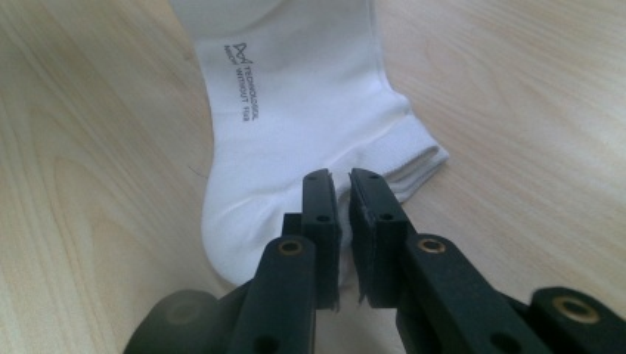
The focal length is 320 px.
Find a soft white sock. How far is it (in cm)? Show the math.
Position in the image: (309, 112)
Edge pixels: (214, 141), (413, 114)
Size in pixels = sqrt((413 - 214)^2 + (141 - 114)^2) = 201 px
Physical size ≈ 8.6 cm
Depth = focal length * physical size / size in pixels = 320 * 8.6 / 201 = 13.7 cm
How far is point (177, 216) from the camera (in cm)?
13.0
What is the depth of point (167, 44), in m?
0.185
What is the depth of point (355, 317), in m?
0.108
